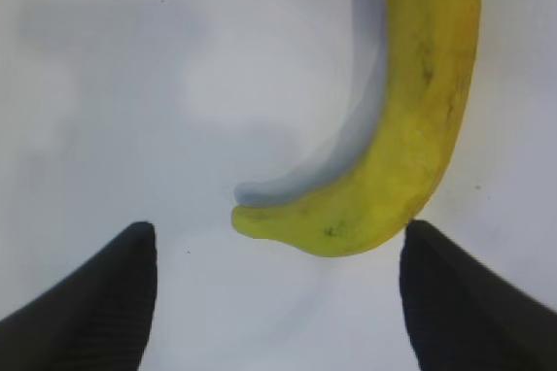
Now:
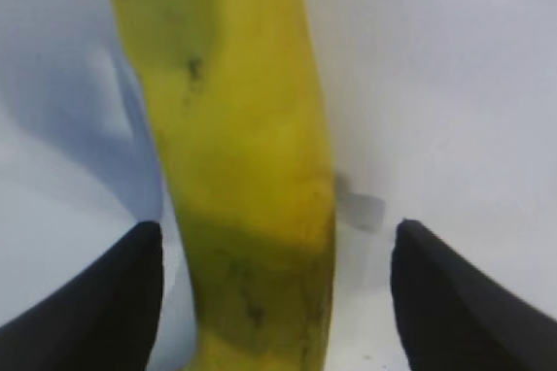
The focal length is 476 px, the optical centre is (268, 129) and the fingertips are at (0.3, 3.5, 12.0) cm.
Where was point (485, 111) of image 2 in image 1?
out of view
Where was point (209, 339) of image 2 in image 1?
[393, 103]
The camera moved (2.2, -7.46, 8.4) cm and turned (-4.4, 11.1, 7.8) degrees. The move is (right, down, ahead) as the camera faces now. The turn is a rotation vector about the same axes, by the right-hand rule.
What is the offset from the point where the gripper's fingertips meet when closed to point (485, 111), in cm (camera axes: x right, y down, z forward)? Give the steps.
Same point in image 1: out of view, so can't triangulate
Depth ≈ 11.8 cm
Right of the camera = (x - centre x) × depth / focal length = (485 - 268) × 11.8 / 476 = 5.4 cm
Down from the camera = (y - centre y) × depth / focal length = (111 - 129) × 11.8 / 476 = -0.4 cm
Offset = (right, down, depth) - fingertips = (5.4, -0.4, 11.8) - (0.3, 3.5, 12.0) = (5.1, -3.9, -0.2) cm
Between the fingers? no
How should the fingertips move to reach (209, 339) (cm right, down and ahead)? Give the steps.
Same point in image 1: (393, 103)
Lens distortion: small
Without the rotation = (393, 103) rotated by (4.4, -11.1, -7.8) degrees = (292, 57)
Parallax in y = 57 - 339 = -282 px
Pixels from centre = 57 - 129 = -72 px
Depth = (focal length × move down - pixels from centre × move ahead) / parallax = (476 × (-7.46) - (-72) × 8.4) / (-282) = (-3550.96 - (-604.8)) / (-282) = -2946.16 / (-282) = 10.4 cm
Right of the camera = (x - centre x) × depth / focal length = (209 - 268) × 10.4 / 476 = -1.3 cm
Down from the camera = (y - centre y) × depth / focal length = (339 - 129) × 10.4 / 476 = 4.6 cm
Offset = (right, down, depth) - fingertips = (-1.3, 4.6, 10.4) - (0.3, 3.5, 12.0) = (-1.6, 1.1, -1.6) cm
Between the fingers? yes
